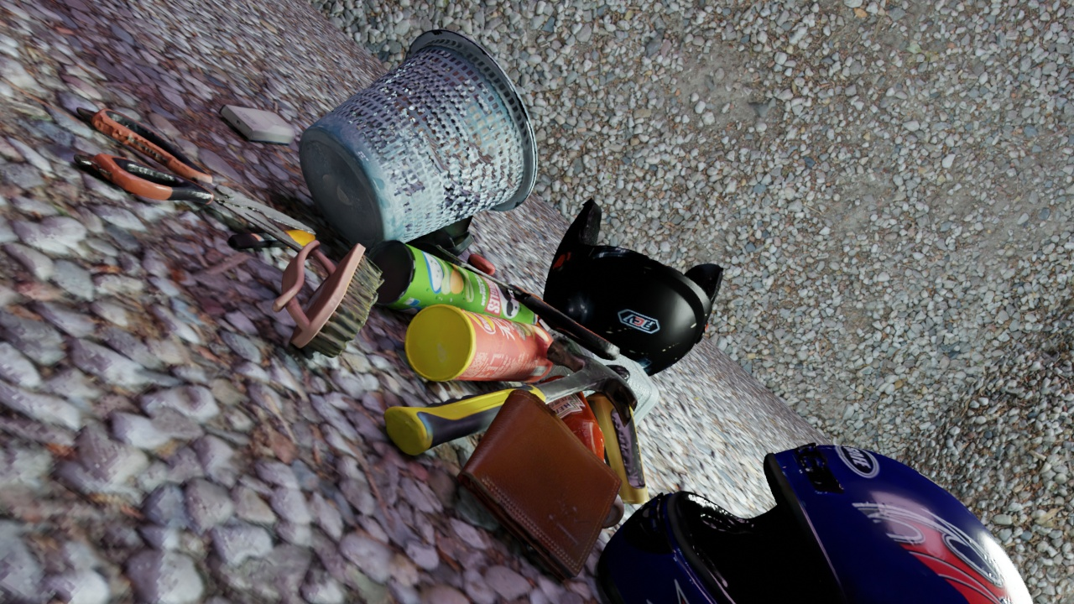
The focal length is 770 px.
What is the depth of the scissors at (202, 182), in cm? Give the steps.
Edges: (78, 114), (315, 237)
True size parallel to the image plane ≈ 23.1 cm
Apparent size = sqrt((315 - 78)^2 + (237 - 114)^2) = 267 px
Depth = focal length * true size / apparent size = 770 * 23.1 / 267 = 66.6 cm
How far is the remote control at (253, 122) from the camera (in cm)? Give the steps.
Edges: (223, 117), (293, 128)
True size parallel to the image plane ≈ 8.9 cm
Apparent size = sqrt((293 - 223)^2 + (128 - 117)^2) = 71 px
Depth = focal length * true size / apparent size = 770 * 8.9 / 71 = 96.5 cm
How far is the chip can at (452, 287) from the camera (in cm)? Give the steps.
Edges: (377, 301), (536, 317)
True size parallel to the image plane ≈ 18.0 cm
Apparent size = sqrt((536 - 377)^2 + (317 - 301)^2) = 160 px
Depth = focal length * true size / apparent size = 770 * 18.0 / 160 = 86.6 cm
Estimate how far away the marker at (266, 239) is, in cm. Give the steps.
Edges: (227, 243), (315, 236)
True size parallel to the image plane ≈ 8.1 cm
Apparent size = sqrt((315 - 227)^2 + (243 - 236)^2) = 88 px
Depth = focal length * true size / apparent size = 770 * 8.1 / 88 = 70.9 cm
